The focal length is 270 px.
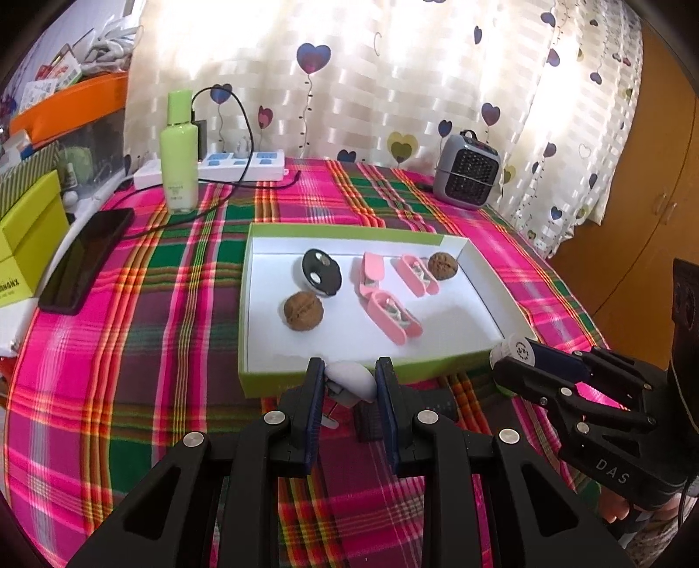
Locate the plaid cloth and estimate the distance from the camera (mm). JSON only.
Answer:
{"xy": [131, 350], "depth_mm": 151}

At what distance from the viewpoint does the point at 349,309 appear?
0.736ft

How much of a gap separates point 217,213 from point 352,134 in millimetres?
345

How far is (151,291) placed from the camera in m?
0.192

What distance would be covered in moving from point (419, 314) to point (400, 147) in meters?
0.471

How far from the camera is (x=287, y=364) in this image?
0.582 feet

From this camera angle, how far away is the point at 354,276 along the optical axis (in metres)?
0.252

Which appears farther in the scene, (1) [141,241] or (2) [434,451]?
(1) [141,241]

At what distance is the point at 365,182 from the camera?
435 mm

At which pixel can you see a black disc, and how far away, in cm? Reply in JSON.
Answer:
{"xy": [321, 272], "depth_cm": 22.2}

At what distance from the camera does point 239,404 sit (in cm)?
15.1

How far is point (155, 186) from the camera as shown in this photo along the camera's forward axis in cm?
31.5

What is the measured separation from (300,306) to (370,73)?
494mm

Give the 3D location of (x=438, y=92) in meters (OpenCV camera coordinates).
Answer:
(0.195, -0.449, 0.440)

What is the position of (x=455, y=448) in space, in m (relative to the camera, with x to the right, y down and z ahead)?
(0.030, 0.042, 0.062)

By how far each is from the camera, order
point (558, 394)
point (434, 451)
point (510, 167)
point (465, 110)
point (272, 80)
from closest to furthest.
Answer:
point (434, 451) < point (558, 394) < point (272, 80) < point (465, 110) < point (510, 167)

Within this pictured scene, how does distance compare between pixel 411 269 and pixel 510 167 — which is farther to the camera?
pixel 510 167

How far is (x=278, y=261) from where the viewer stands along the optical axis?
246 mm

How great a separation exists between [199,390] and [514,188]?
85.9 centimetres
